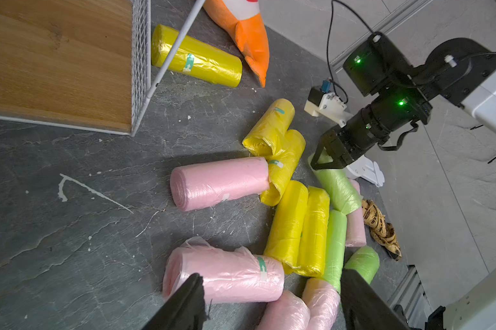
**Question:** If the image were rotated by 180 degrees, would the yellow roll at 285,230 lie to the right or left of the pink roll at 208,184?
a: left b: right
**Answer:** a

**Question:** Moving sideways at a steady speed, the green roll at 362,261 would exit the picture slowest by heading which way, left or right?
a: left b: right
**Answer:** a

**Question:** Suppose scene points in front of the lens get negative z values. Which object's z is the maximum of the two, the green roll at 362,261 or the pink roll at 208,184?
a: the pink roll b: the green roll
**Answer:** a

**Question:** If my eyes are on the green roll at 362,261 and I'm where the camera is, should I glance left or right to spot the yellow roll at 285,230?
a: left b: right
**Answer:** a

